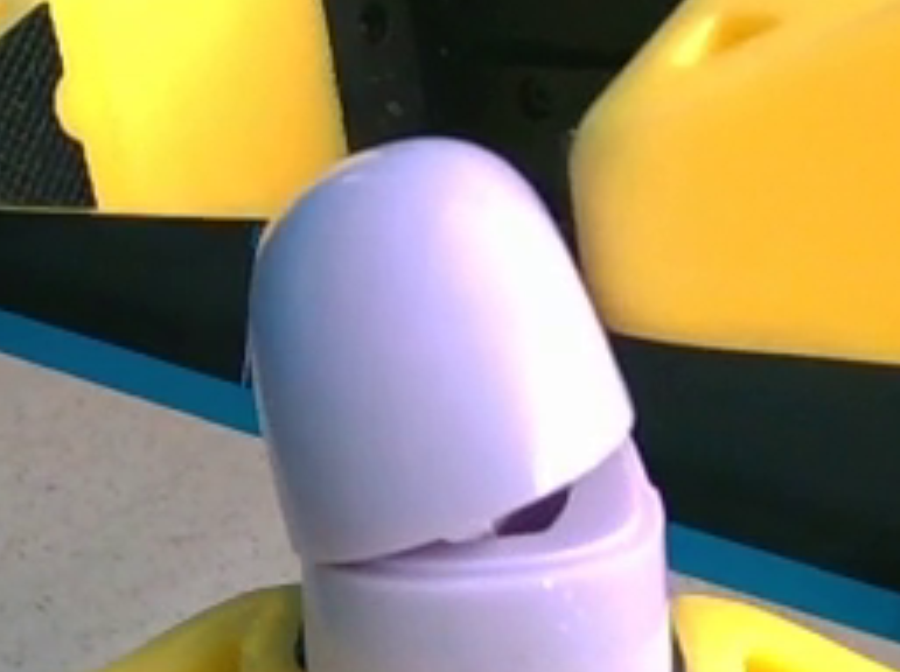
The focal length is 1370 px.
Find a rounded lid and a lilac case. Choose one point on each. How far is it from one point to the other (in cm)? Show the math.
Rounded lid: pixel (432, 309), depth: about 7.2 cm
Lilac case: pixel (442, 467), depth: about 6.9 cm
Difference across the image: about 0.8 cm
Depth difference = 7.2 - 6.9 = 0.3 cm
Distance = sqrt(difference across the image^2 + depth difference^2) = sqrt(0.8^2 + 0.3^2) = 0.9 cm
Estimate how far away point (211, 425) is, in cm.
78.9
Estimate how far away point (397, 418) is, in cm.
7.0
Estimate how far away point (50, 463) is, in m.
0.720
